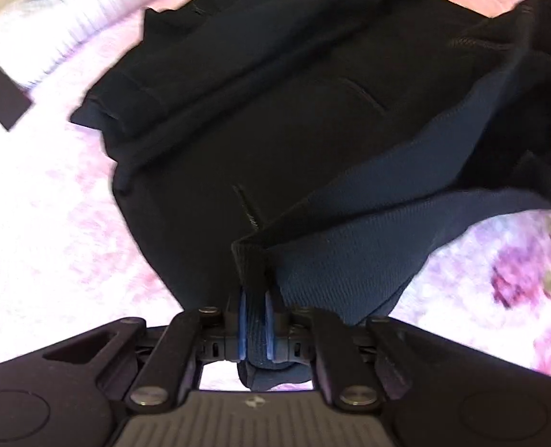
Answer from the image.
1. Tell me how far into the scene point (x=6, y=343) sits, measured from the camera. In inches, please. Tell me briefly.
Around 11.3 in.
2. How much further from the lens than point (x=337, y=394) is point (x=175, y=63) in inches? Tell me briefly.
13.3 in, approximately.
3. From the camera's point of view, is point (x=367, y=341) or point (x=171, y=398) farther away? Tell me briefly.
Point (x=367, y=341), I'd say.
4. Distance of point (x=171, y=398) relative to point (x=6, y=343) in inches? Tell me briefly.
My estimate is 14.3 in.
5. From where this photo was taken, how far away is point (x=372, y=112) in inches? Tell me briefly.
12.6 in or so.
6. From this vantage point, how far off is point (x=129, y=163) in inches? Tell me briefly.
Roughly 13.9 in.
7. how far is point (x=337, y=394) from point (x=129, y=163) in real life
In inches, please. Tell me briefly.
About 13.7 in, straight-line.
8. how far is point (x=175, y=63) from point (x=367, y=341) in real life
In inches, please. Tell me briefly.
I get 16.4 in.
